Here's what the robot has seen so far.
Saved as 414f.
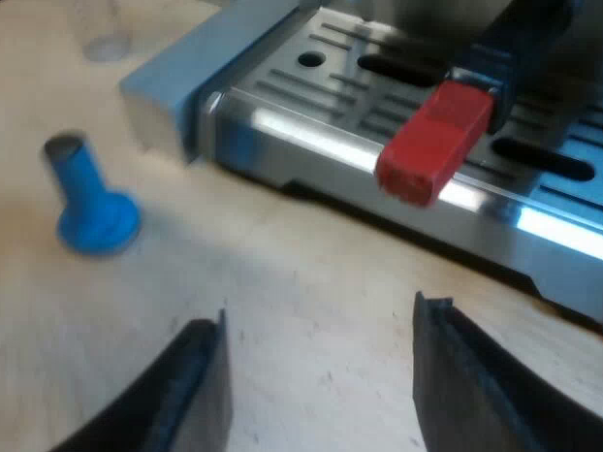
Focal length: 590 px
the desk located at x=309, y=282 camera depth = 0.355 m
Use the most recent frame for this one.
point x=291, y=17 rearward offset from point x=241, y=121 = 0.075 m
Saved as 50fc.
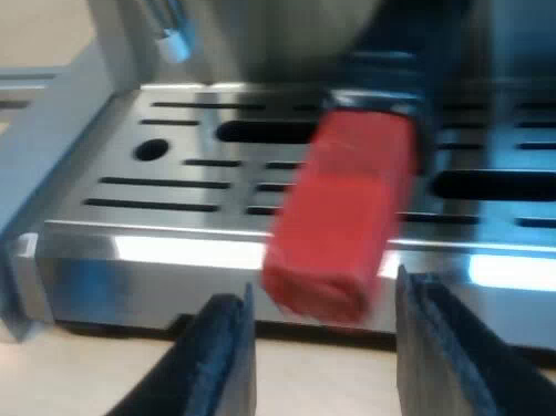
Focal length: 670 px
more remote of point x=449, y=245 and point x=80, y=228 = Point x=80, y=228
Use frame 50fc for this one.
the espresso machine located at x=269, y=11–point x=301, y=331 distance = 0.161 m
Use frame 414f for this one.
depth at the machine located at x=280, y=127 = 0.370 m
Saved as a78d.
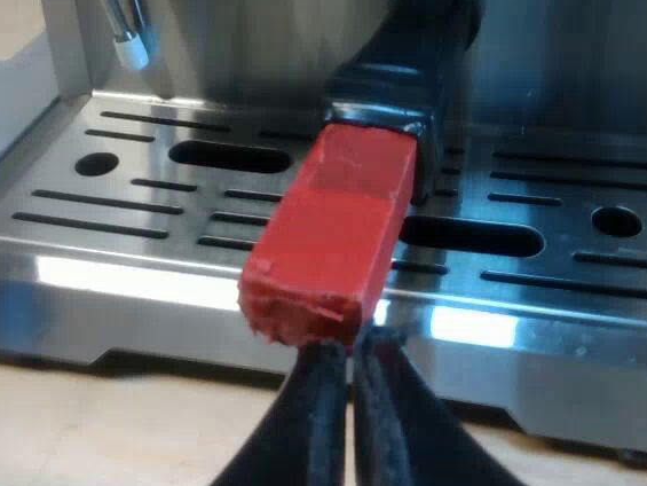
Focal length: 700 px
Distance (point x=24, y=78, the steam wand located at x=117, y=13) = 0.096 m
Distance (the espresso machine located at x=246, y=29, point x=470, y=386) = 0.193 m
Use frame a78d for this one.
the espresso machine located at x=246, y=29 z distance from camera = 0.331 m
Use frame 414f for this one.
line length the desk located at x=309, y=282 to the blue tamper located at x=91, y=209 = 0.138 m
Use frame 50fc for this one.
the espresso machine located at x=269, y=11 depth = 0.345 m
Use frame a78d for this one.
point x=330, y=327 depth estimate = 0.123 m
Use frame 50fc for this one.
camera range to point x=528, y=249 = 0.249 m
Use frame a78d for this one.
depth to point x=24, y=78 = 0.393 m
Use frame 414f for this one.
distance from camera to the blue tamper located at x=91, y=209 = 0.360 m
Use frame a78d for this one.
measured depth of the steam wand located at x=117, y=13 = 0.328 m
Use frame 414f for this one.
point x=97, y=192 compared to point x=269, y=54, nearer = Point x=97, y=192
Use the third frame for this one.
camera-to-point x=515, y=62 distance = 0.311 m
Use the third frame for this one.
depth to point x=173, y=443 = 0.276 m
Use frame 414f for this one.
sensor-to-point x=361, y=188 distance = 0.352 m
